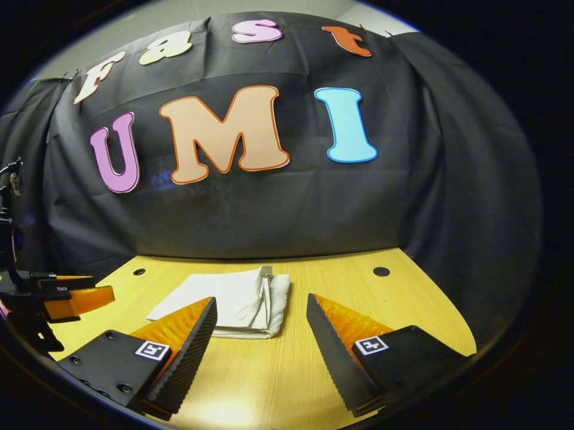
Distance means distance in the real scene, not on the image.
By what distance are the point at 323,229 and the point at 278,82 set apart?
1.750 ft

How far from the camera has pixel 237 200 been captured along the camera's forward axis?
538mm

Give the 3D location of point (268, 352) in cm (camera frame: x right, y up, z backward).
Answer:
(-2.1, -29.0, -26.7)

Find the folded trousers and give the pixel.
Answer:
(234, 301)

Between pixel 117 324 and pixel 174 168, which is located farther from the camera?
pixel 174 168

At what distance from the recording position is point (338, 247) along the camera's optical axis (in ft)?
1.993

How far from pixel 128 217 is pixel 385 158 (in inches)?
35.89

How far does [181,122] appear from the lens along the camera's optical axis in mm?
429

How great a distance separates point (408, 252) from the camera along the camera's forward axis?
626mm

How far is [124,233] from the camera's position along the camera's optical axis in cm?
55.8

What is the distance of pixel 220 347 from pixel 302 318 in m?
0.187

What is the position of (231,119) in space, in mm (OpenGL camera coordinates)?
(-143, 304, -455)

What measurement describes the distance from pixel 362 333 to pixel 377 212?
0.545 metres

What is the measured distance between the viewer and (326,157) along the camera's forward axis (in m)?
0.516

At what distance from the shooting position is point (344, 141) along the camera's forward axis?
50.4cm

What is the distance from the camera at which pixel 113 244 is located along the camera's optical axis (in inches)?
21.64

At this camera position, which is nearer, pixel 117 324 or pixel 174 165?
pixel 117 324

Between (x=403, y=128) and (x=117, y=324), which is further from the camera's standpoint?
(x=403, y=128)
